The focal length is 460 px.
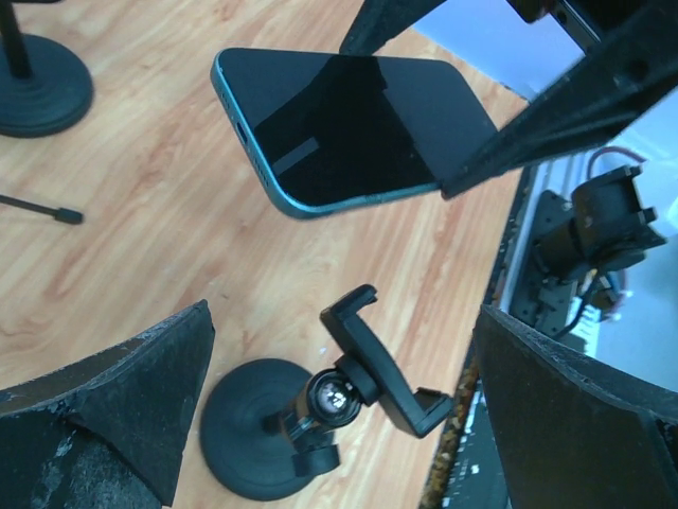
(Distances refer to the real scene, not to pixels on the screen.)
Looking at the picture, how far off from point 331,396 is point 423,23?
0.669m

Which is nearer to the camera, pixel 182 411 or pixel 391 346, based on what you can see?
pixel 182 411

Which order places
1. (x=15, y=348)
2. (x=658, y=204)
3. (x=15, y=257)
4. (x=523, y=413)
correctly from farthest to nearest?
(x=658, y=204), (x=15, y=257), (x=15, y=348), (x=523, y=413)

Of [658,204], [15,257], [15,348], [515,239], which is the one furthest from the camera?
[515,239]

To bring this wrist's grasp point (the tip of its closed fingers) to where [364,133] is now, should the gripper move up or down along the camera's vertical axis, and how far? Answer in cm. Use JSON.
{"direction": "up", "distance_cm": 6.6}

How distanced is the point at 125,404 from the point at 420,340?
39.8 cm

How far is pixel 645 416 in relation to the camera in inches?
2.60

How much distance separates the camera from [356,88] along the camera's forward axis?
0.189m

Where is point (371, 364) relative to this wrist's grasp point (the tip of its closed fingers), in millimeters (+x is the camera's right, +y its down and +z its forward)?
(13, 30, 56)

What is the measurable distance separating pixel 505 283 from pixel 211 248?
1.079 feet

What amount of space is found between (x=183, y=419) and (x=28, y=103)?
0.419 metres

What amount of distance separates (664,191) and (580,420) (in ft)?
1.368

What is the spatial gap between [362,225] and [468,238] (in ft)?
0.436

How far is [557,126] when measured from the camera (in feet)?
0.519

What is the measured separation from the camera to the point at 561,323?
0.517 m

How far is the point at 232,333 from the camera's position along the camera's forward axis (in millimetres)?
410

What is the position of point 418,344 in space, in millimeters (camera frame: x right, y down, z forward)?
(81, 91, 462)

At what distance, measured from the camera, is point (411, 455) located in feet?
1.362

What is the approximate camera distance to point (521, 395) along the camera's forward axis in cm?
11.0

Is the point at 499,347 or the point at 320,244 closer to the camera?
the point at 499,347

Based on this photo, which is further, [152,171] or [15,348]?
[152,171]

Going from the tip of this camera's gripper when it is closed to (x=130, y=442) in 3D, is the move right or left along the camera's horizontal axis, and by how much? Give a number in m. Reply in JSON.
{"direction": "left", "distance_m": 0.043}

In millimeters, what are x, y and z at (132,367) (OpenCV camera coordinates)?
(-42, 23, 93)

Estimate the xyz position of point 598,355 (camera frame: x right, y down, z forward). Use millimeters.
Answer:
(303, 118, 525)

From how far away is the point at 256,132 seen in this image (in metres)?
0.151

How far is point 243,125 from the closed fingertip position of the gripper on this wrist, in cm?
6.9

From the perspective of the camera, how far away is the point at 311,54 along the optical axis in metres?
0.184
